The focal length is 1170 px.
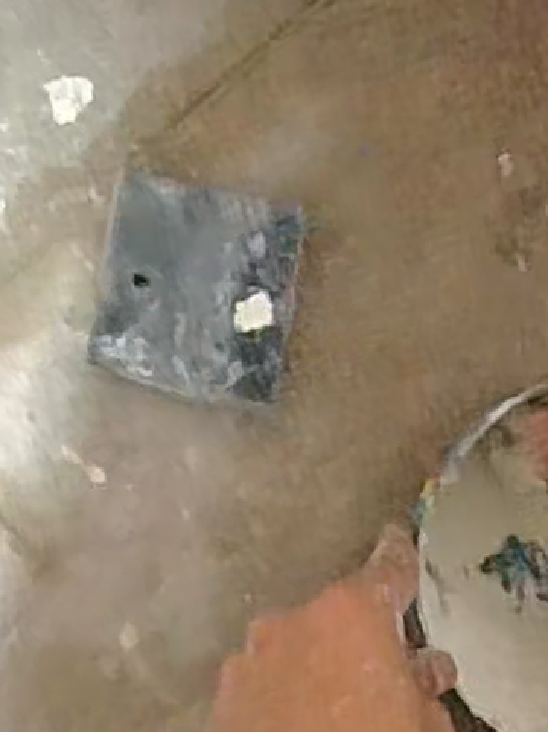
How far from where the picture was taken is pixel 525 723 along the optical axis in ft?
1.476

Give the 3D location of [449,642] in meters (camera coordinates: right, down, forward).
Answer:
(0.069, 0.108, 0.453)

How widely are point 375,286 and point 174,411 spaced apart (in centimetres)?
9.3

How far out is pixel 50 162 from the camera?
18.39 inches

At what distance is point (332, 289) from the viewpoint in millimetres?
466

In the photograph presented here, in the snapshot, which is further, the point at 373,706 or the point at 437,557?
the point at 437,557

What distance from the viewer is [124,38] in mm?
473

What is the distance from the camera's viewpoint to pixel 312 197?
47.0cm

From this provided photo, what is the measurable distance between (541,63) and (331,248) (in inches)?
4.42

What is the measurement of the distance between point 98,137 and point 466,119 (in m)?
0.146

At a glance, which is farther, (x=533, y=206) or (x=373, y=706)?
(x=533, y=206)

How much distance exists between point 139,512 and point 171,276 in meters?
0.093

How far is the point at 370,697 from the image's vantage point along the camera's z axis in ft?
1.125

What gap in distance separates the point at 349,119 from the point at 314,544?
169 millimetres

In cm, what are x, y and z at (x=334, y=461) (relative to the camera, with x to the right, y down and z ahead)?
(2.4, 3.8, 46.2)

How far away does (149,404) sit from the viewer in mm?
461

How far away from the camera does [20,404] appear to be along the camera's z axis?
45.6 cm

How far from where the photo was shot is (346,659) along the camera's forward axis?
35.2 cm

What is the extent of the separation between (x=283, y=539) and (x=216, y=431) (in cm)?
5.0

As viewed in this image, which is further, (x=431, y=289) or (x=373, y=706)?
(x=431, y=289)

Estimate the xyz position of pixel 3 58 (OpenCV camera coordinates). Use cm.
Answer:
(-10.7, -12.1, 47.1)
